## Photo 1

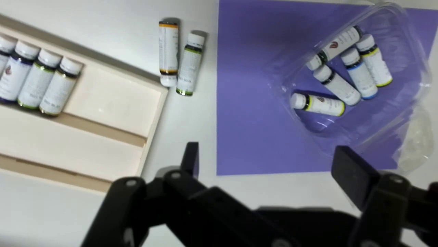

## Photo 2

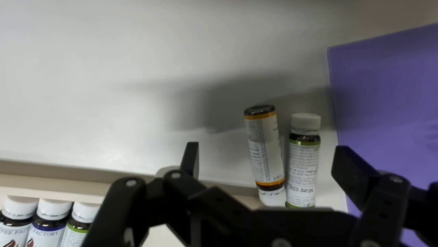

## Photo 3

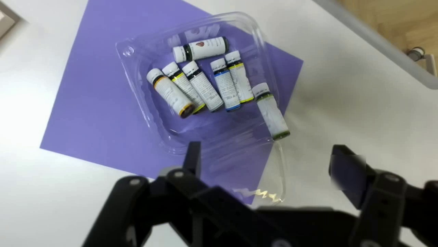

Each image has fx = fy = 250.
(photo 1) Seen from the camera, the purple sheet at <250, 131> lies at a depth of 39 centimetres.
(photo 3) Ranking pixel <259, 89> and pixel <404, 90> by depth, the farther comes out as pixel <404, 90>.
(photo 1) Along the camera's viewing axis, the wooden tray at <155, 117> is 36 centimetres out.
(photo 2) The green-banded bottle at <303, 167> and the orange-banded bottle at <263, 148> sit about 4 centimetres from each other.
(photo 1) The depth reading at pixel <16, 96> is 31 centimetres.
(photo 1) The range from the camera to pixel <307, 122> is 40 centimetres.
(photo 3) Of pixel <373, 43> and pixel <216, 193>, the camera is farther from pixel <373, 43>.
